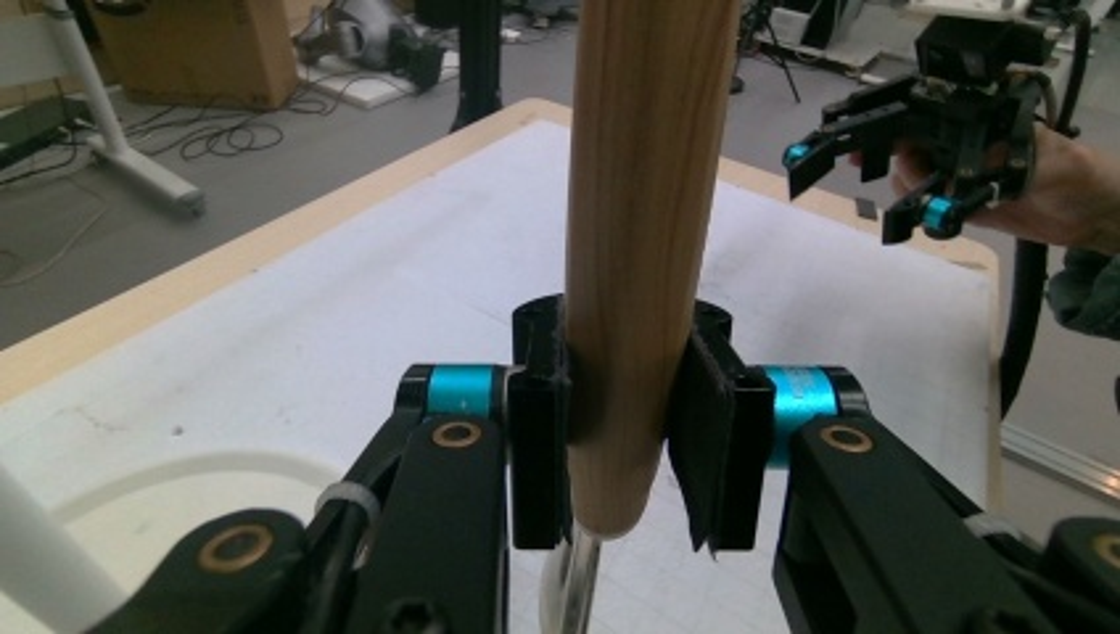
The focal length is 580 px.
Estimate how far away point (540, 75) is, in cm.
271.2
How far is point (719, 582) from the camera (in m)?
0.288
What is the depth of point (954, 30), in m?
0.313
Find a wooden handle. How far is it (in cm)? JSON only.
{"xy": [656, 43], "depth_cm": 6.5}
